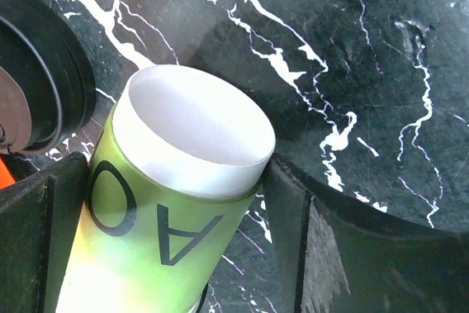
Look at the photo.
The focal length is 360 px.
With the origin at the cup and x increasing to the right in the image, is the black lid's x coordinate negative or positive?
Negative

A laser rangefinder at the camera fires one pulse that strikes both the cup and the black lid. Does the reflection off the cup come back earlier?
Yes

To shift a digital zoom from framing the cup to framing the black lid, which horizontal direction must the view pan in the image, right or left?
Left

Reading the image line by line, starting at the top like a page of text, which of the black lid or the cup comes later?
The cup

